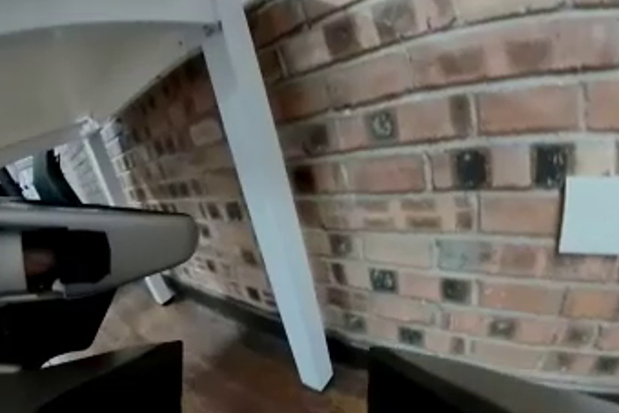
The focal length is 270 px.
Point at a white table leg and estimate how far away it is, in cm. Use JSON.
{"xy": [232, 57], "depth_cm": 31.0}
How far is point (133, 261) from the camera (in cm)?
10.1
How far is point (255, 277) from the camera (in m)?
0.631
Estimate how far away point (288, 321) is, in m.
0.460
